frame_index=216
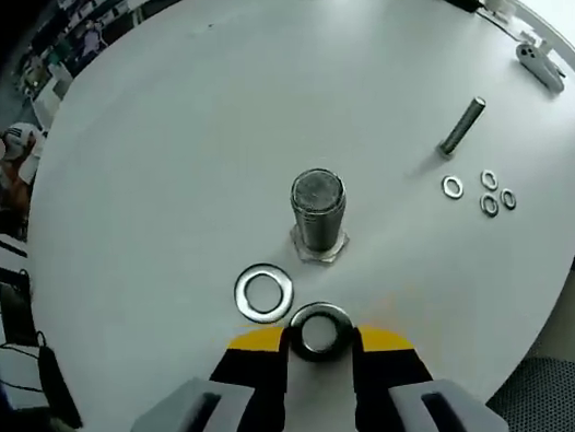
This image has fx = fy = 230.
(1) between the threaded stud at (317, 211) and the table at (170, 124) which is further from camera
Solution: table
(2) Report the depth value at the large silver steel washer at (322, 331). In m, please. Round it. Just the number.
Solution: 0.12
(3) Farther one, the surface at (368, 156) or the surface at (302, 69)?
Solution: surface at (302, 69)
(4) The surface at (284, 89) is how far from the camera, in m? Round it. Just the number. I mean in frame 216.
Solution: 0.20
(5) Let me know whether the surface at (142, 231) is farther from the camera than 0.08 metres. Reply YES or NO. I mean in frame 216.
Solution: YES.
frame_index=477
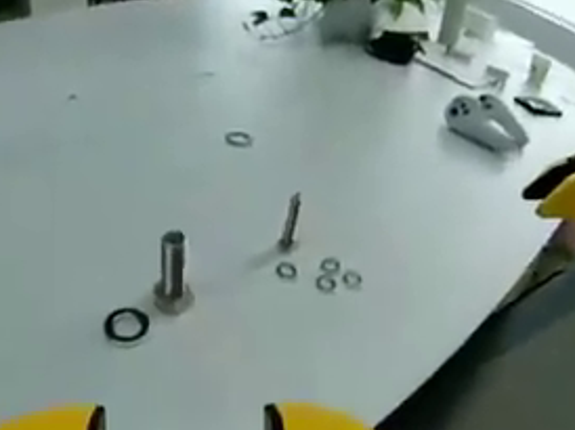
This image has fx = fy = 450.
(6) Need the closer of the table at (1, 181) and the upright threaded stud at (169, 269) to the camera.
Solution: upright threaded stud
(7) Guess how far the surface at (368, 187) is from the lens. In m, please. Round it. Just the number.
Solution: 0.54
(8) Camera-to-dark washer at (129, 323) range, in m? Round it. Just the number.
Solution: 0.33
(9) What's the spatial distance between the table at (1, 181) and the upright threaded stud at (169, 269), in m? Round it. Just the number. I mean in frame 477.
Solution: 0.27
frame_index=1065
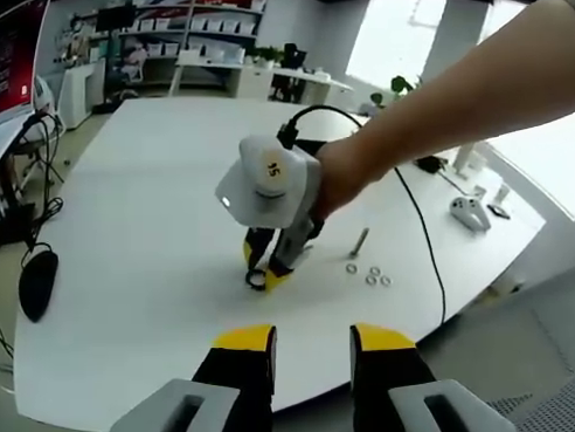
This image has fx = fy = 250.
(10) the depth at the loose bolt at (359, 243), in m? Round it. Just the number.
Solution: 0.39
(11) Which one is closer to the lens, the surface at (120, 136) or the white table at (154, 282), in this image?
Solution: white table at (154, 282)
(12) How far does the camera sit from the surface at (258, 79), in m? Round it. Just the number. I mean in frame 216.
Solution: 0.21
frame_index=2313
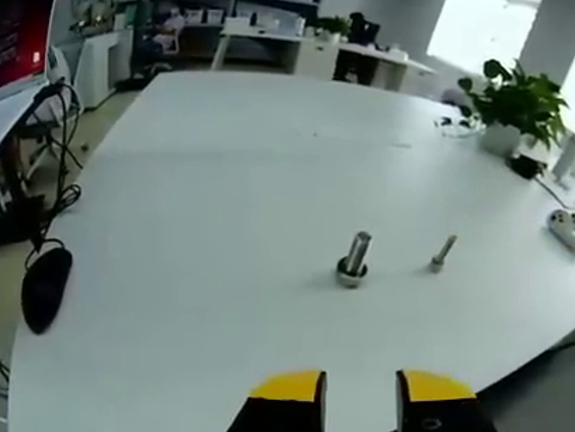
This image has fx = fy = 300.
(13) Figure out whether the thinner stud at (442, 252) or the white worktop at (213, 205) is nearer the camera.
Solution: thinner stud
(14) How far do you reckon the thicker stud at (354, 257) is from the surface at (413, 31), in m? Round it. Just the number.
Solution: 5.92
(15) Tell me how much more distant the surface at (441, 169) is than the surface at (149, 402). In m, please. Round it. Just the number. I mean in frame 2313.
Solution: 0.43
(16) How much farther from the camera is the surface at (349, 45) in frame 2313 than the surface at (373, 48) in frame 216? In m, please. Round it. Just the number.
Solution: 3.01
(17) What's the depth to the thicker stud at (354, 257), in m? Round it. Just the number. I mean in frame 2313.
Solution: 0.32
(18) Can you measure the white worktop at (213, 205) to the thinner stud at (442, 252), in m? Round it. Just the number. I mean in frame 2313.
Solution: 0.33
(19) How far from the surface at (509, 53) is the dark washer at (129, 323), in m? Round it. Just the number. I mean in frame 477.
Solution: 1.63
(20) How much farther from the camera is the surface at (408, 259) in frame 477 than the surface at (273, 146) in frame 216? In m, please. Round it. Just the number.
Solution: 0.28
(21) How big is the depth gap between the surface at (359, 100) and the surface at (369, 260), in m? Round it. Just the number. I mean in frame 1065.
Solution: 3.74
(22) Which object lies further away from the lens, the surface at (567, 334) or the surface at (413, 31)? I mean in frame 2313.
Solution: surface at (413, 31)
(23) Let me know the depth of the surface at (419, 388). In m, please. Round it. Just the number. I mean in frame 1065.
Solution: 0.05
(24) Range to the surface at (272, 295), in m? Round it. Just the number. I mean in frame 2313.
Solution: 0.32
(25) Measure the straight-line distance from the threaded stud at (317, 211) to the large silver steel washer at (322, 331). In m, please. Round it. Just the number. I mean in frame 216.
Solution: 0.08
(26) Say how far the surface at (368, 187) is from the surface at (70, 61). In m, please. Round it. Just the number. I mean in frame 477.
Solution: 0.59
